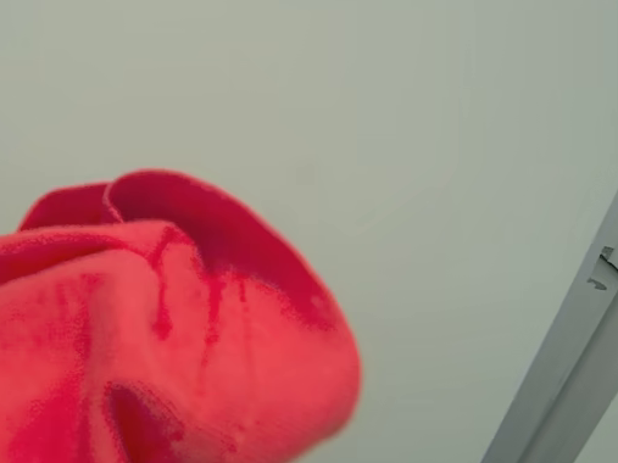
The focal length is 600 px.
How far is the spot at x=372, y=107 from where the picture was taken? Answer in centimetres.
57.8 cm.
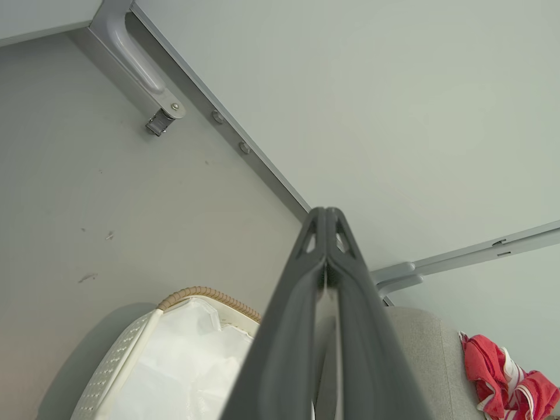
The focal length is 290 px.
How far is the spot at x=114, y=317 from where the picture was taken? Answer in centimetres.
47.8 cm.
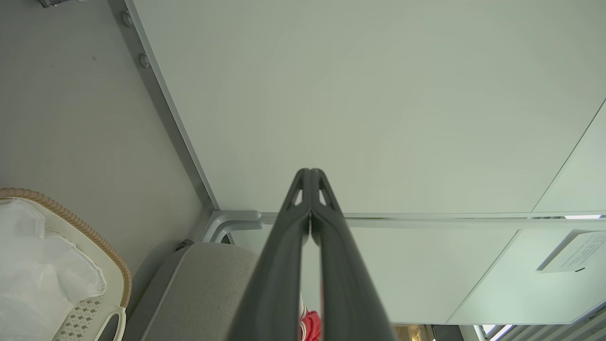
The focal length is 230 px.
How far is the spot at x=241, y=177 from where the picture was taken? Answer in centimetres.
80.1 cm.
